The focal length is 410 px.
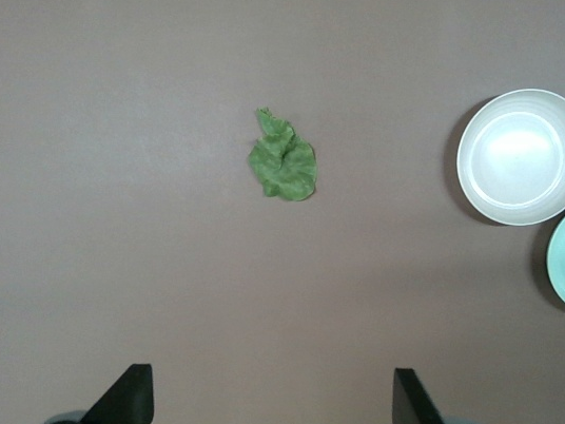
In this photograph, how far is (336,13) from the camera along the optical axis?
0.607 meters

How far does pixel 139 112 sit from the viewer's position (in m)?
0.639

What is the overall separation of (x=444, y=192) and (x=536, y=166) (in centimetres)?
13.8

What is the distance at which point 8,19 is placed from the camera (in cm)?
63.8

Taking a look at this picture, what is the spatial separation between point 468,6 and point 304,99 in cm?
27.2

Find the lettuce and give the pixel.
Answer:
(284, 160)

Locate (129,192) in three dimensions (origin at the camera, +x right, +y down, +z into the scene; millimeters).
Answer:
(-240, -30, 653)

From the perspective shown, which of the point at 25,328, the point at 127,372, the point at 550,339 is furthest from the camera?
the point at 25,328

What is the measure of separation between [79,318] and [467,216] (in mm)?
650

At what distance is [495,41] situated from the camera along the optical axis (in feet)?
1.953

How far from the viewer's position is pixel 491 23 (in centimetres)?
59.3

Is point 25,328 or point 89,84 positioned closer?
point 89,84

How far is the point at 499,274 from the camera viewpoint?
2.066 feet

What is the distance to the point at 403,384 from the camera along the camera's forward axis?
0.434 feet

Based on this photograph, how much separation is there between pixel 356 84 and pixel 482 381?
52.1cm

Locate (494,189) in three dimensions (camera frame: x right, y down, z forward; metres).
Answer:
(0.321, -0.034, 0.604)

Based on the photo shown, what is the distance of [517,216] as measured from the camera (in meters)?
0.598

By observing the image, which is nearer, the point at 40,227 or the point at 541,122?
the point at 541,122
